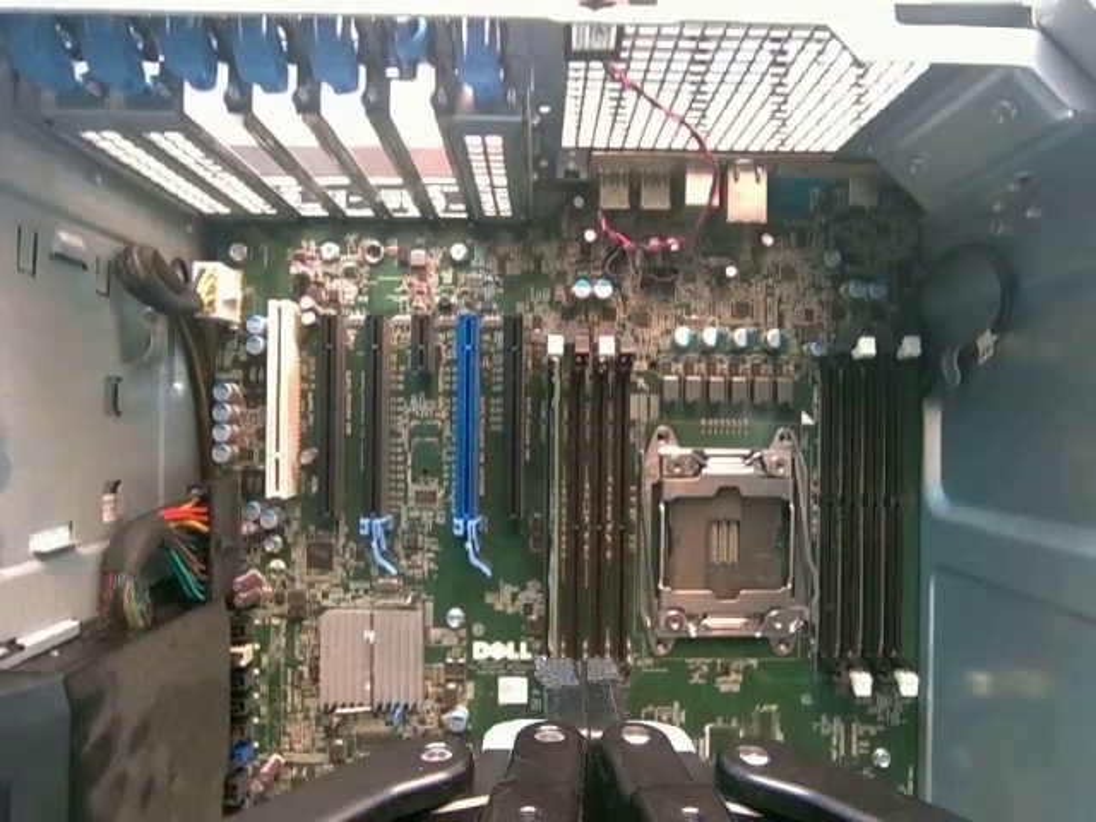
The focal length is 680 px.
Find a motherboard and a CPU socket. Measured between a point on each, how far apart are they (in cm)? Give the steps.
Motherboard: pixel (519, 446), depth: about 30.4 cm
CPU socket: pixel (725, 564), depth: about 30.7 cm
Gap in the image plane: about 10.8 cm
Depth gap = 30.7 - 30.4 = 0.3 cm
Straight-line distance = sqrt(gap in the image plane^2 + depth gap^2) = sqrt(10.8^2 + 0.3^2) = 10.8 cm
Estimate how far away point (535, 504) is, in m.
0.309
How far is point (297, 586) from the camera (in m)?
0.307
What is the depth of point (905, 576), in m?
0.310
